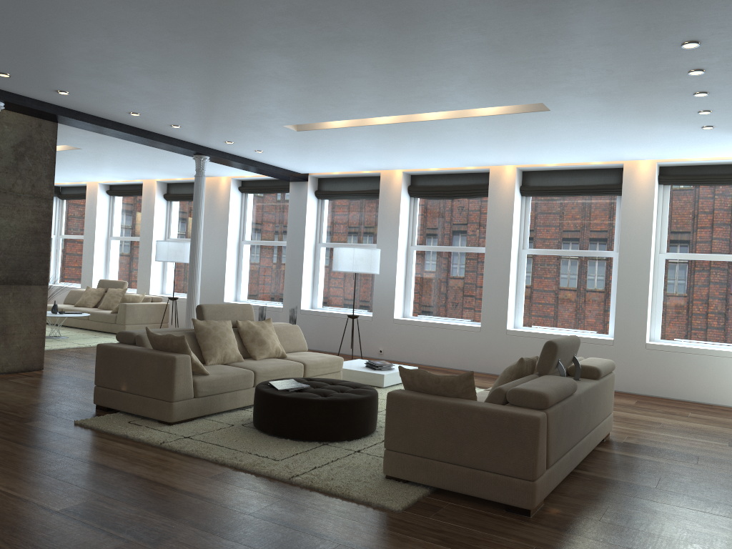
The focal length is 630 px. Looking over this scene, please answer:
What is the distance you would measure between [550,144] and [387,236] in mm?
3398

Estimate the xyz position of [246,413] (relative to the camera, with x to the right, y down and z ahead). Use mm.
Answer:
(-1079, 1260, 5745)

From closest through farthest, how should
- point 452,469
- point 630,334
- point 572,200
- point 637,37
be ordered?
1. point 452,469
2. point 637,37
3. point 630,334
4. point 572,200

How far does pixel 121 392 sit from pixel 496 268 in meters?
5.59

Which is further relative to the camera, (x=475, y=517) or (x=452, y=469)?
(x=452, y=469)

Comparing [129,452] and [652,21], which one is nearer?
[652,21]

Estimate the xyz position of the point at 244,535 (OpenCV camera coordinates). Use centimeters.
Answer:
(-61, 131, 317)

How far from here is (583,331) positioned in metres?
8.82

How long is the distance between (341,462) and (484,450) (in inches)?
44.7

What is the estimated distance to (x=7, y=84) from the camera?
6226 mm

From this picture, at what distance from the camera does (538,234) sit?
30.4ft

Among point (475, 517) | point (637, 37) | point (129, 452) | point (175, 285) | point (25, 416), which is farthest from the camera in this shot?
point (175, 285)

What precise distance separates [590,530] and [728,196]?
20.1 ft

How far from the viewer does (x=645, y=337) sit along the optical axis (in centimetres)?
815

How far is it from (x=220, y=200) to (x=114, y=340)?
10.7 feet

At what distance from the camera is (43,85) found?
20.3ft

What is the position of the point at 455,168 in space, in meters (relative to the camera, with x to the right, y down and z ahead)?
(1.35, -1.60, 9.57)

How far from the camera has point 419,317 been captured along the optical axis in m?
10.2

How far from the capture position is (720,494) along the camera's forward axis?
4279mm

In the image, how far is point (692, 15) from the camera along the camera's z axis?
378 centimetres

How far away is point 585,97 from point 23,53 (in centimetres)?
476

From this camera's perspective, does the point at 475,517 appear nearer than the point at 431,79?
Yes

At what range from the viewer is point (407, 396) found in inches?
160
